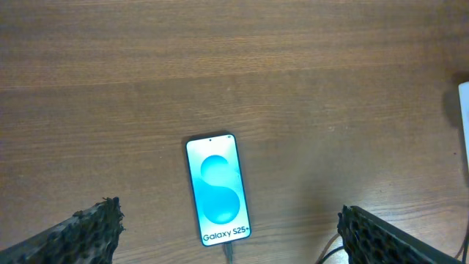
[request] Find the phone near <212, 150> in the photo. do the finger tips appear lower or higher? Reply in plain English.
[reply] In the photo, the finger tips appear lower than the phone near <212, 150>.
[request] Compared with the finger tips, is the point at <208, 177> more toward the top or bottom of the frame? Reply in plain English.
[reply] The point at <208, 177> is nearer the top of the frame than the finger tips.
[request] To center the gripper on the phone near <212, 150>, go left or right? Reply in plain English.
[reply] Relative to the end effector, the phone near <212, 150> falls on the left.
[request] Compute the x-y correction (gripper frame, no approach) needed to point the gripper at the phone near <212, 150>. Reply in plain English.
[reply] The in-plane displacement from the gripper axis to the phone near <212, 150> amounts to 0.032 m to the left and 0.107 m down.
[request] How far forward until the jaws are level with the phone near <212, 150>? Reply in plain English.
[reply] Along the tool axis, the phone near <212, 150> sits beyond the tool tip by 0.234 m.
